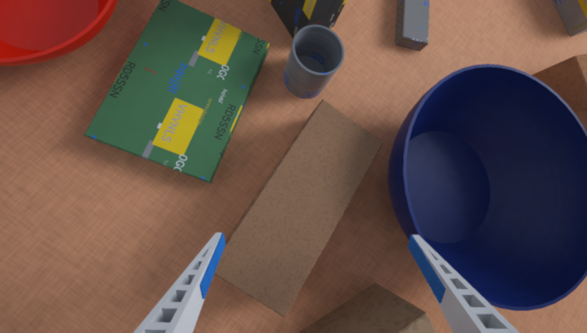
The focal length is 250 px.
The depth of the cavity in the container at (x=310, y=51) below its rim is 4 cm.
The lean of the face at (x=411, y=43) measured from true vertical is 1°.
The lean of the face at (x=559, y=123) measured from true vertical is 12°.
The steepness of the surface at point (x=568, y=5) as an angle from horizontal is 90°.
